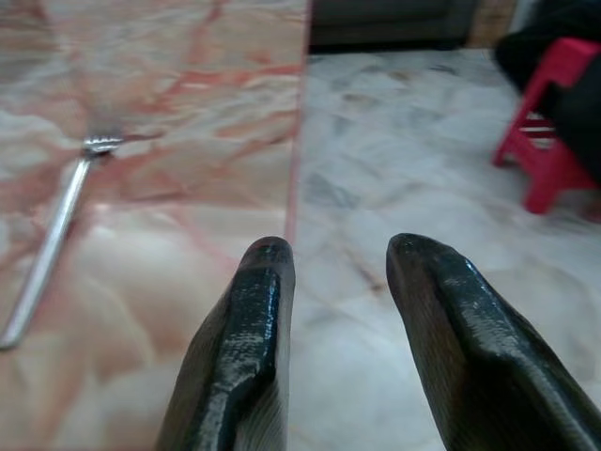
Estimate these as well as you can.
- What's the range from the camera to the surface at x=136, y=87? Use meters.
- 0.356 meters.
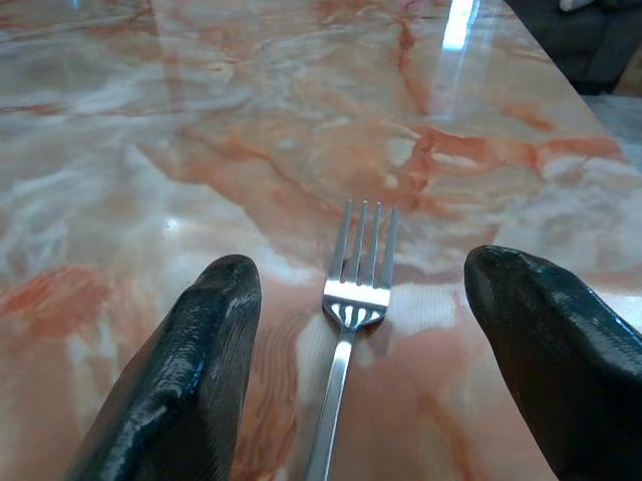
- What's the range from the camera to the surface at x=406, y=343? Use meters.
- 0.134 meters.
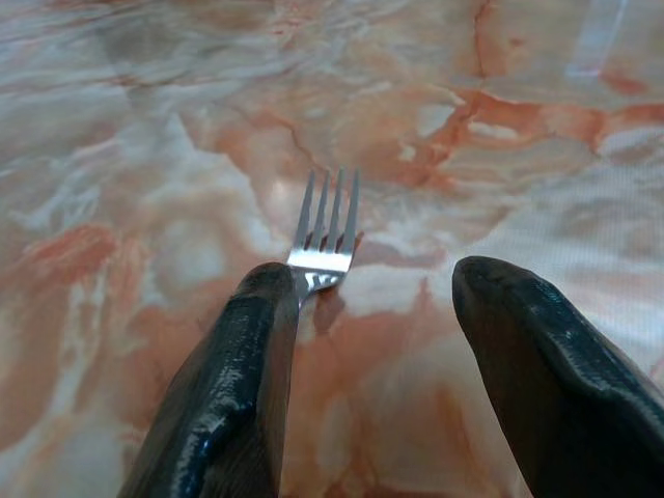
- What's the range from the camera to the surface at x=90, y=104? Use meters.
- 0.296 meters.
